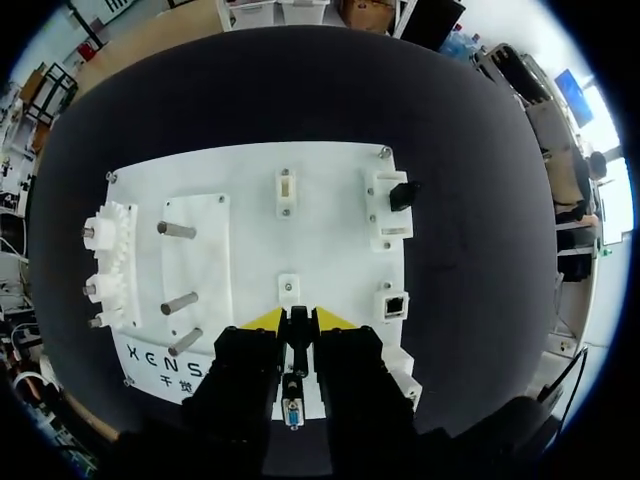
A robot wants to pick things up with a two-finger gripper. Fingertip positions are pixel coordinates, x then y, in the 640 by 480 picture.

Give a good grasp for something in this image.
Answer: [[263, 196], [310, 190]]

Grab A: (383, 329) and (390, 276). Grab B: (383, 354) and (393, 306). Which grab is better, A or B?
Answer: A

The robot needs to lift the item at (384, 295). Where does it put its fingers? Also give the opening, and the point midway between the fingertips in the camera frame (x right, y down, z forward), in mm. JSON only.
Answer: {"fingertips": [[361, 307], [410, 299]], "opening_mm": 44, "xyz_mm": [63, 55, 153]}

